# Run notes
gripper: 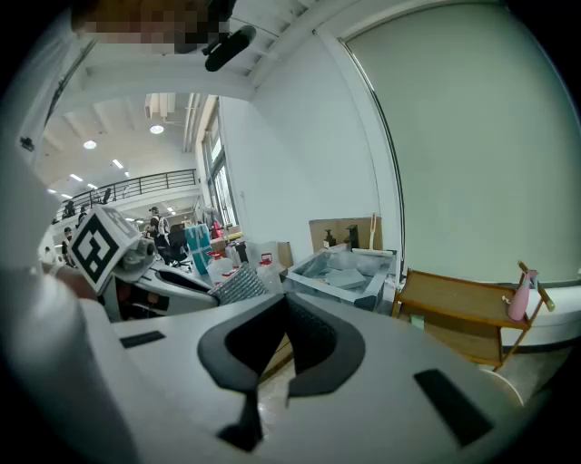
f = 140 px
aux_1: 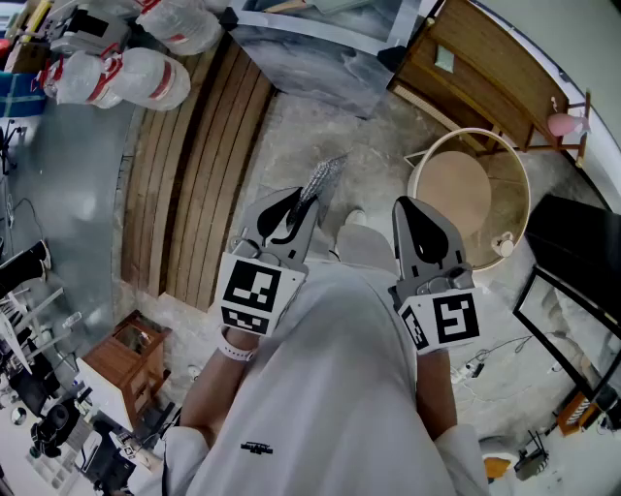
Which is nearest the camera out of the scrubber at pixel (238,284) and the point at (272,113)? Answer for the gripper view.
the scrubber at pixel (238,284)
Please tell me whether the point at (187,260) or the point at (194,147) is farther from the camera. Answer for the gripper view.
the point at (194,147)
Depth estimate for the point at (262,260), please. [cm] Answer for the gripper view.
around 129 cm
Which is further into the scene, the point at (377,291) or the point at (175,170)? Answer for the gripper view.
the point at (175,170)
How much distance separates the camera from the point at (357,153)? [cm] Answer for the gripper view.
around 78 cm
